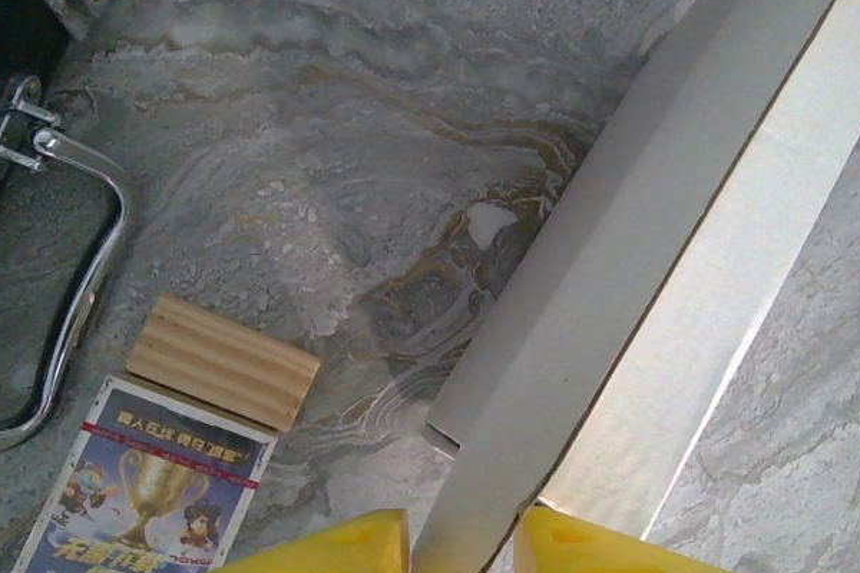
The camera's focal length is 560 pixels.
Sweeping a ruler's edge bottom-to-top across the picture, which object does it meet first, the ribbed wooden block at (222, 360) or the small printed card at (136, 520)?
(A) the small printed card
(B) the ribbed wooden block
Answer: A
Suppose a fan blew on the box at (660, 255) from the side that faces away from the centre of the picture. Which way would it get pushed, left or right?
(A) left
(B) right
Answer: A
